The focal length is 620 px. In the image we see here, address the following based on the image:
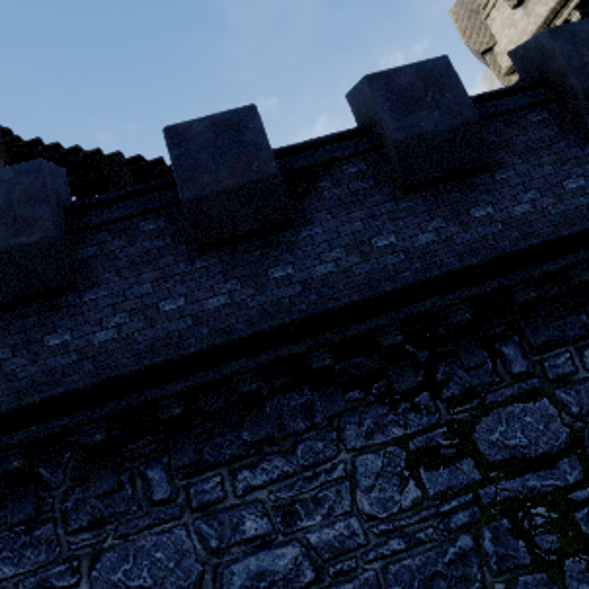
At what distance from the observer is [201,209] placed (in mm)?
8279

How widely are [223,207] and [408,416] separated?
3715mm

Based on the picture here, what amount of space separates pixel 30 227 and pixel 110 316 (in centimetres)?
154

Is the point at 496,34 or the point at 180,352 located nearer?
the point at 180,352

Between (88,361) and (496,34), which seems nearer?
(88,361)

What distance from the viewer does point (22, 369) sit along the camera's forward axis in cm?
813

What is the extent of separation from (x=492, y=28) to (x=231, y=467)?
568 inches

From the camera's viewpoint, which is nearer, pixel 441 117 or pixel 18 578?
pixel 18 578

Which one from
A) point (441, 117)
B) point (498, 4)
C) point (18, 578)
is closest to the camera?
point (18, 578)

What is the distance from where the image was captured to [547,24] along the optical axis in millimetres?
14874

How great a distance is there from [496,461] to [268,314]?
3522 millimetres

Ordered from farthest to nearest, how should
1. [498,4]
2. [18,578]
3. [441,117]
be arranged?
1. [498,4]
2. [441,117]
3. [18,578]

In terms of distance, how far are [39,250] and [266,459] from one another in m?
3.95

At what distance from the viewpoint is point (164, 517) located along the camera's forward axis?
26.7 ft

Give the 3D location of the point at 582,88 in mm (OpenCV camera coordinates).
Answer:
(4252, -3062, 8791)

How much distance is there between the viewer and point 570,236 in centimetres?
865

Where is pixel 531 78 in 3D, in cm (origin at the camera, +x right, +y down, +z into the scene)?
(395, -361, 991)

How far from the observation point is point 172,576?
7970mm

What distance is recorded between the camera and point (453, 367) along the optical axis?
867 centimetres

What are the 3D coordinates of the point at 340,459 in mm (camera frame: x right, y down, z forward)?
(607, 2066, 8341)

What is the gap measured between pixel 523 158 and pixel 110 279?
6173 millimetres

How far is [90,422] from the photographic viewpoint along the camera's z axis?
26.5 ft

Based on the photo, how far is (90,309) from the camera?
8.35m
